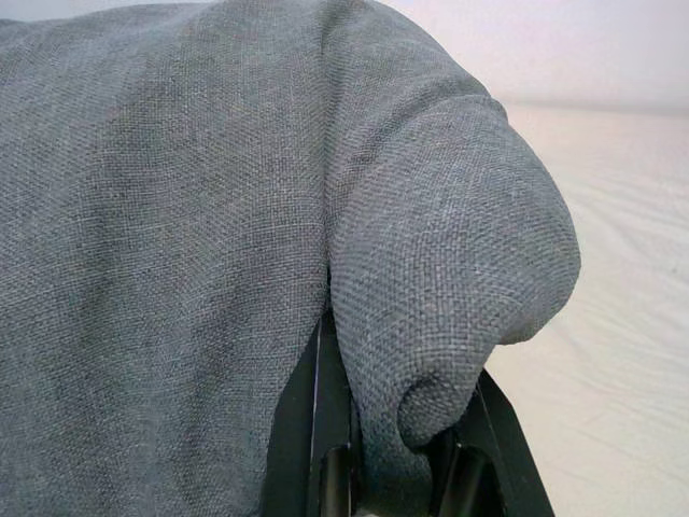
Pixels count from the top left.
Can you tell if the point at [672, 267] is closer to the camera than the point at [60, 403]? no
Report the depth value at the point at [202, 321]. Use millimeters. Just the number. 96
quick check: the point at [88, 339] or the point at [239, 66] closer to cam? point at [88, 339]
